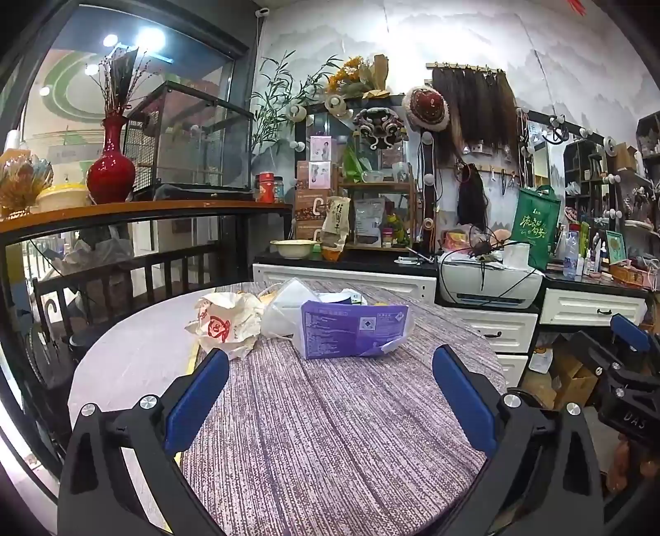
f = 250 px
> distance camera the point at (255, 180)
That's 125.9 cm.
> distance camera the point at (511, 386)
That's 80.3 cm.
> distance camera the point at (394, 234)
That's 117.9 cm.
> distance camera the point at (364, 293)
That's 70.4 cm.
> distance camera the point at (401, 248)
That's 103.9 cm.
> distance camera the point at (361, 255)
That's 111.5 cm.
